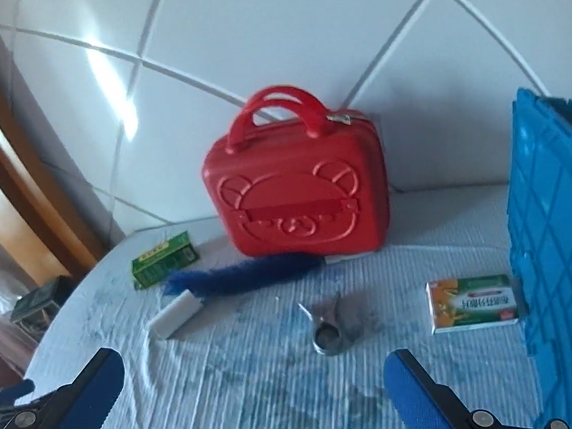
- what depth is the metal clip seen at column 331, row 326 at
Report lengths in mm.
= 441
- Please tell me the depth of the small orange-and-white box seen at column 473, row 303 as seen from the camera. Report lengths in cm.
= 36.6
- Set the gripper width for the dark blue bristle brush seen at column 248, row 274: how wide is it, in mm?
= 62
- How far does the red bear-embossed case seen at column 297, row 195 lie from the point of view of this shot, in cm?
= 46.3
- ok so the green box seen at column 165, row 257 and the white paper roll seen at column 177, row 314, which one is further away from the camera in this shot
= green box
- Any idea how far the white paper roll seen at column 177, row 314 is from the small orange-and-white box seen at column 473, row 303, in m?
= 0.489
